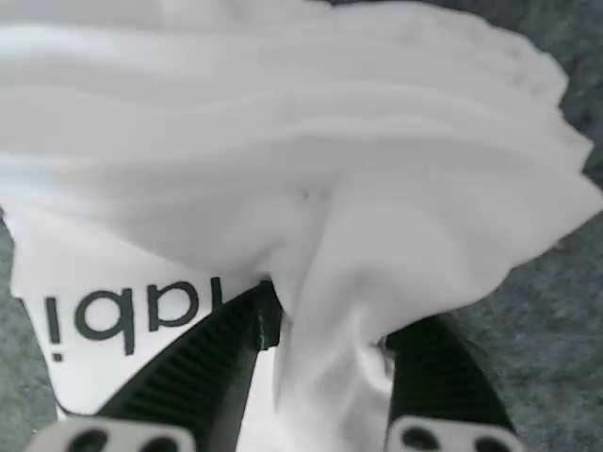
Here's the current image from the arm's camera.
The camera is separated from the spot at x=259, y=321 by 0.13 m.
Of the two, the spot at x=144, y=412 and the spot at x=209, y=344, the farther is the spot at x=209, y=344.
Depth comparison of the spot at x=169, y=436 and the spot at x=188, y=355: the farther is the spot at x=188, y=355.
